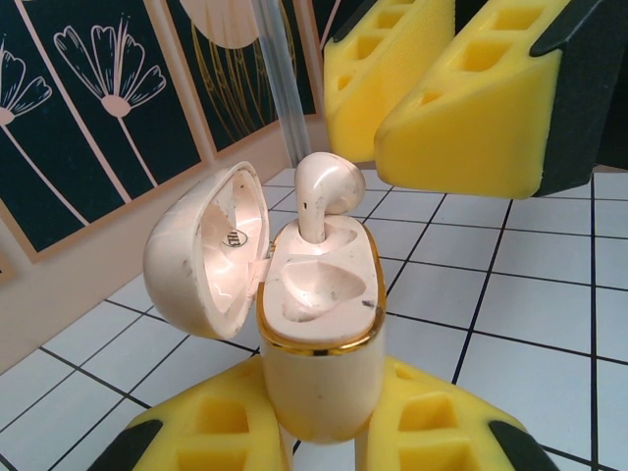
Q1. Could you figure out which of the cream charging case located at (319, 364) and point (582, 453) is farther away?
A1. Point (582, 453)

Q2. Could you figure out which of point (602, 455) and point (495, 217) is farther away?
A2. Point (495, 217)

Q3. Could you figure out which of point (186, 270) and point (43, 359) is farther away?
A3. Point (43, 359)

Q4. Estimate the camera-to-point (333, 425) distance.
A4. 64 millimetres

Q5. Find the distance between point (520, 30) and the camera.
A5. 84 millimetres

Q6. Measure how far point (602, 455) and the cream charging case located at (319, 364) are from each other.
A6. 316 millimetres

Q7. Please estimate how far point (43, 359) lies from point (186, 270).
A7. 545 millimetres

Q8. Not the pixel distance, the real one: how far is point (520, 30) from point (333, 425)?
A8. 90 millimetres

